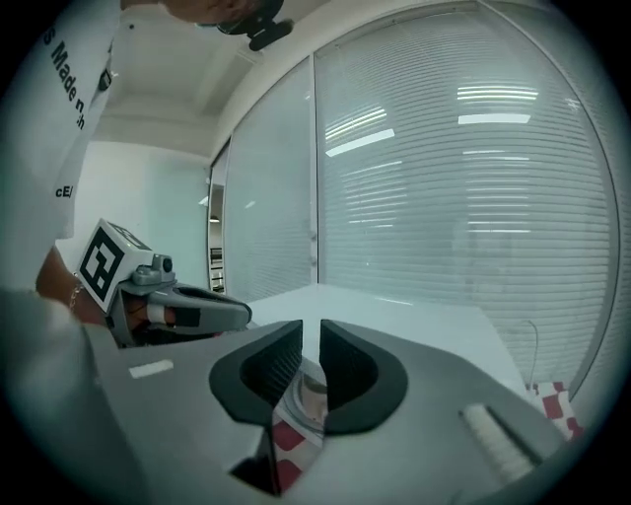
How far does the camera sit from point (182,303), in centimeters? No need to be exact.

10 centimeters.

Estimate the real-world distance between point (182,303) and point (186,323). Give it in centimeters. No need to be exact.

2 centimeters.

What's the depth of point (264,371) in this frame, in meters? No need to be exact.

0.06 meters.

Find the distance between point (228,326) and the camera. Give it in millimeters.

120 millimeters.

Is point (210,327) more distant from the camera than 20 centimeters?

No.

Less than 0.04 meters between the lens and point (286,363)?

No.

